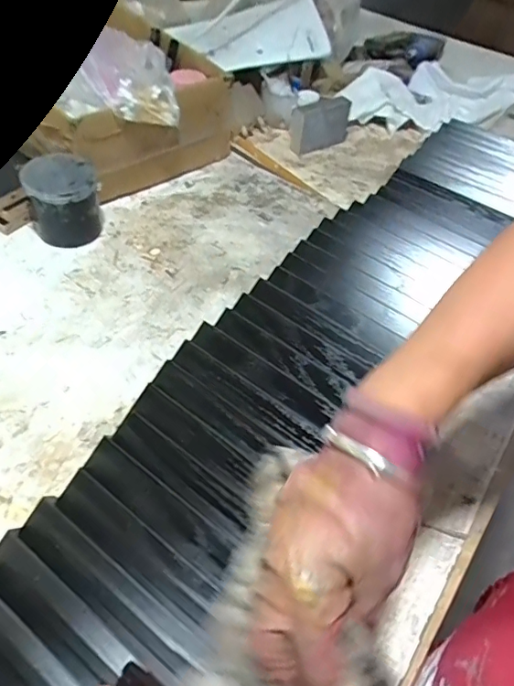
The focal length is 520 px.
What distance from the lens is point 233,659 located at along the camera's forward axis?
0.950 feet

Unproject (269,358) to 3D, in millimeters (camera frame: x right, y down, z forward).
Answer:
(11, 14, 471)

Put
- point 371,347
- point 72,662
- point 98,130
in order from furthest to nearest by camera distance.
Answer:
1. point 98,130
2. point 371,347
3. point 72,662

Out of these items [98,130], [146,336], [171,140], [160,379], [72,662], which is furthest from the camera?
[171,140]

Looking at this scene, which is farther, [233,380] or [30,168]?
[30,168]

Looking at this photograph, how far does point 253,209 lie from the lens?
741 mm

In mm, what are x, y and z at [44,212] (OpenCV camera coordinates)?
(-247, -151, 599)

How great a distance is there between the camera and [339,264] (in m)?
0.56

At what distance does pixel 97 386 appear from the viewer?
0.51 metres

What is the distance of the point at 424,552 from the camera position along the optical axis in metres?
0.43

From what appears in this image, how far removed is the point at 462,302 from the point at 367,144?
29.48 inches

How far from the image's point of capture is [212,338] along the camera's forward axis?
1.564 feet

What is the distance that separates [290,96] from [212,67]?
0.713 ft

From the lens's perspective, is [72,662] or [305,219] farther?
[305,219]

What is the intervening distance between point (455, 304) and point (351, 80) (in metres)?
0.91

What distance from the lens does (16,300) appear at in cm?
57.4

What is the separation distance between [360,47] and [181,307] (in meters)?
0.92

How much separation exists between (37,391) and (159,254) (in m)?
0.24

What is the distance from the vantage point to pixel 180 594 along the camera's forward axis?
337 millimetres

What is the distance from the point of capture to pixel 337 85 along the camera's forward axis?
102.3 centimetres

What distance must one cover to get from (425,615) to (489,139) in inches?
26.48

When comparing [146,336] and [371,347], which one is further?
[146,336]

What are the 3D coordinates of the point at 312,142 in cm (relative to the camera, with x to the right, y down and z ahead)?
(9.7, -35.1, 90.4)
